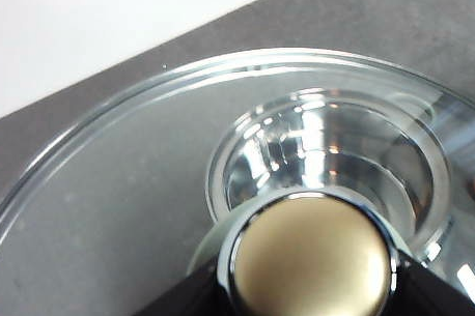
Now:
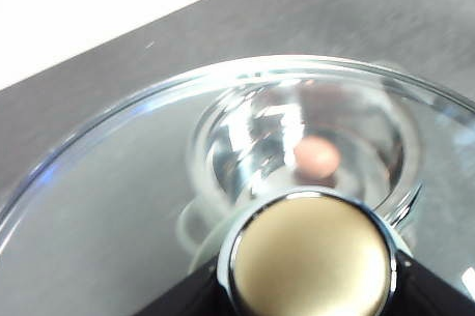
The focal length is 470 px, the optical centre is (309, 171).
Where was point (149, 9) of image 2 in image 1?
[165, 30]
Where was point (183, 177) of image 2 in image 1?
[199, 205]
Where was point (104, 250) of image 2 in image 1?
[118, 282]
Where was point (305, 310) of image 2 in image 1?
moved
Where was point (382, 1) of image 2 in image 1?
[401, 20]
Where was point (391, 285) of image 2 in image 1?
on the gripper
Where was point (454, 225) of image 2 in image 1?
out of view
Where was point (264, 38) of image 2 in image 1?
hidden
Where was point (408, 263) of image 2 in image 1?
on the gripper
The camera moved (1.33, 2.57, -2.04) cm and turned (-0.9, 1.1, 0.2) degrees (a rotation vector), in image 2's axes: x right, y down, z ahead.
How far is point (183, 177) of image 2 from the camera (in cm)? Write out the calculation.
Same point in image 1: (199, 205)
Lens distortion: small
Corrected for the turn = (199, 205) rotated by (0.9, -1.1, -0.2) degrees = (190, 198)
Parallax in y = 198 − 177 = 21 px
Pixels from centre = 198 − 171 = 27 px
Depth = (focal length × move down − pixels from centre × move ahead) ÷ parallax = (470 × 2.57 − 27 × (-2.04)) ÷ 21 = (1207.9 − (-55.08)) ÷ 21 = 1262.98 ÷ 21 = 60.1 cm
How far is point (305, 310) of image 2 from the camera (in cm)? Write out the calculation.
Same point in image 1: it moved, so can't triangulate
Estimated depth ≈ 9.9 cm
